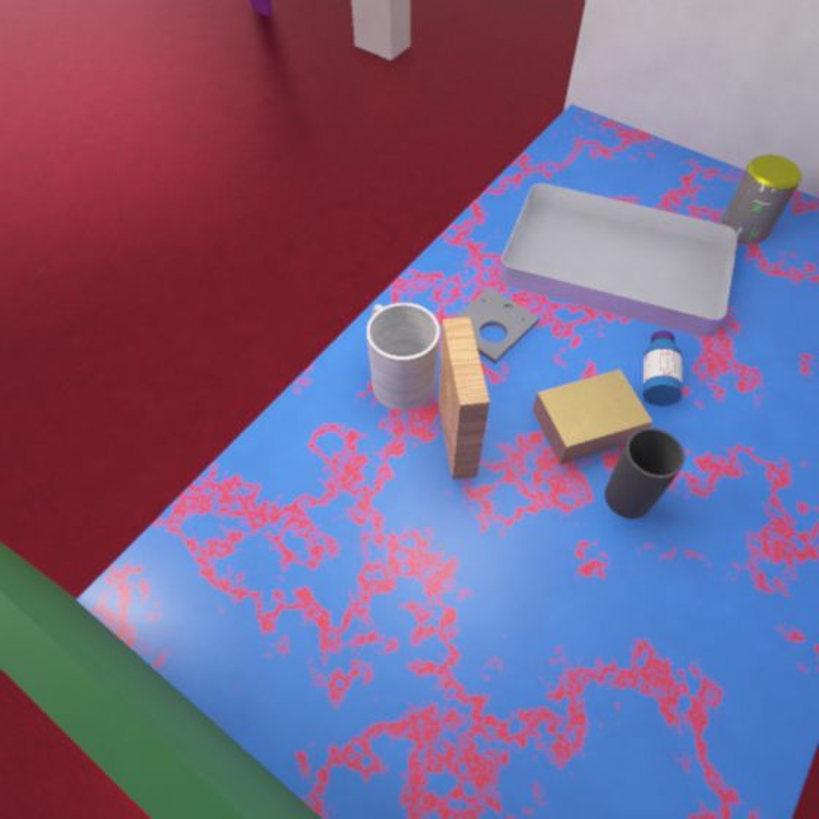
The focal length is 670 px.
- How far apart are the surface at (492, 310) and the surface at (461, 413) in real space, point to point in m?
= 0.30
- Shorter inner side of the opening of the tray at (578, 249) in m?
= 0.19
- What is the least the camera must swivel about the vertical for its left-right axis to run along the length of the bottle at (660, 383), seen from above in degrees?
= 78
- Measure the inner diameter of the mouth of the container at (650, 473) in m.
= 0.06
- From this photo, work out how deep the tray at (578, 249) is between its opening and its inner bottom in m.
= 0.04
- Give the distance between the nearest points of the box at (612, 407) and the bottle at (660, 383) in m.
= 0.02
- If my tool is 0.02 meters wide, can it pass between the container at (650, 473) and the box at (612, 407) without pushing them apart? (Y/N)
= Y
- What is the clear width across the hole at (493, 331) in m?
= 0.04
